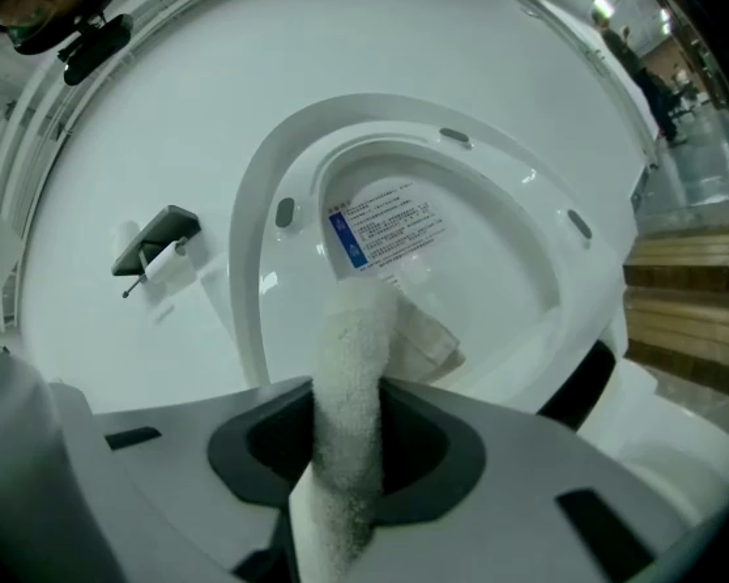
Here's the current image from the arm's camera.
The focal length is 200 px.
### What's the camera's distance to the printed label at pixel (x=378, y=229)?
0.239 metres

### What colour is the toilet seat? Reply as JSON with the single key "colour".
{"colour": "white"}

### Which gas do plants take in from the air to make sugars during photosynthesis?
Plants take in carbon dioxide.

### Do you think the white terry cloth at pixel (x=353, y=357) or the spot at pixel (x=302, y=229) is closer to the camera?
the white terry cloth at pixel (x=353, y=357)

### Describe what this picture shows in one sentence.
A gripper holds a fluffy white cloth over a white toilet with a printed label on its lid, while a toilet paper holder is mounted on the white wall to the left.

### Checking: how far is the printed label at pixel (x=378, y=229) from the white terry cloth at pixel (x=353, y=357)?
0.184 metres

